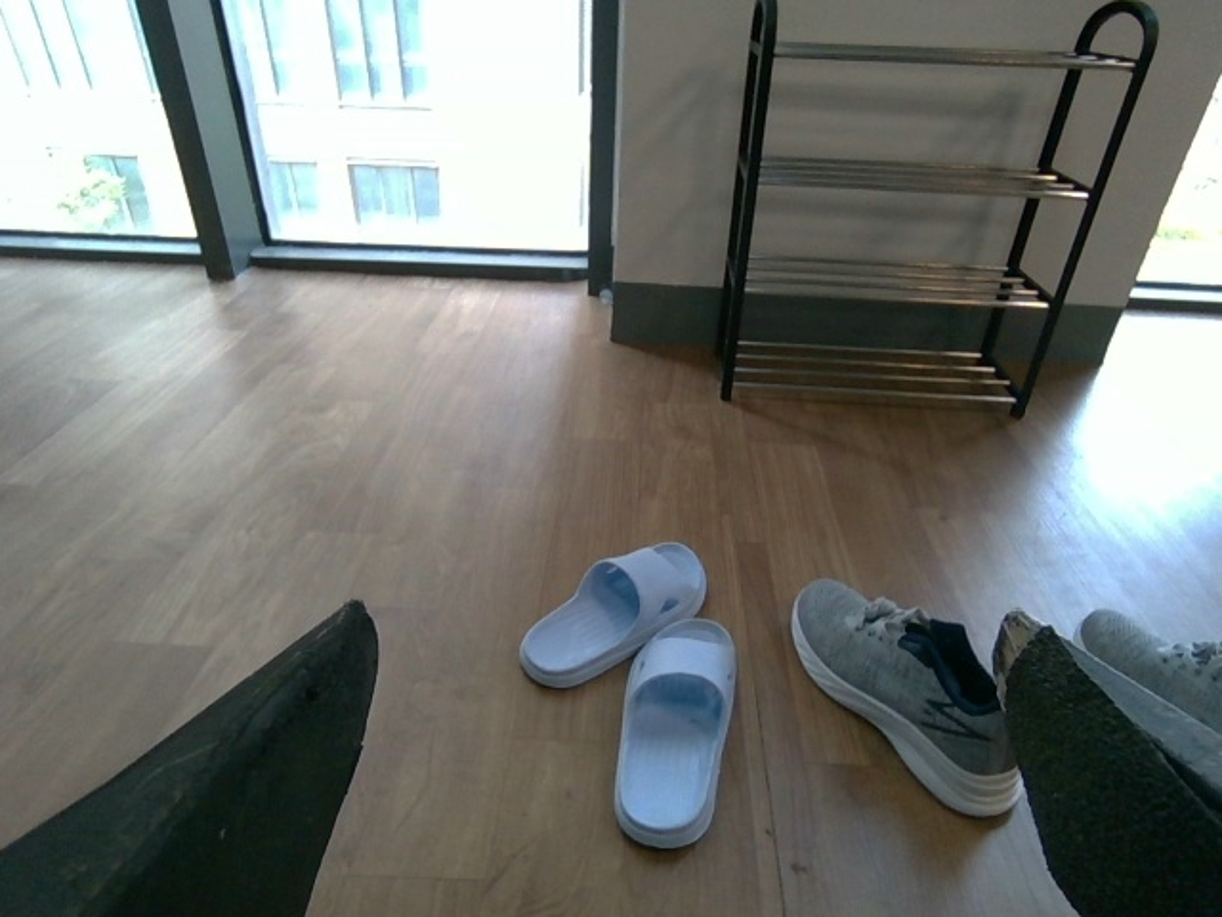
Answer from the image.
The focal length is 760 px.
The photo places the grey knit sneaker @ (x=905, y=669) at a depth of 26.5 inches.
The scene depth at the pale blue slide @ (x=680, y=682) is 27.4 inches.
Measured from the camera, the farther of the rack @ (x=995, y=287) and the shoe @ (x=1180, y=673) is the rack.
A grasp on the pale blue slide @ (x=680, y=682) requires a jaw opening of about 3.5 inches.
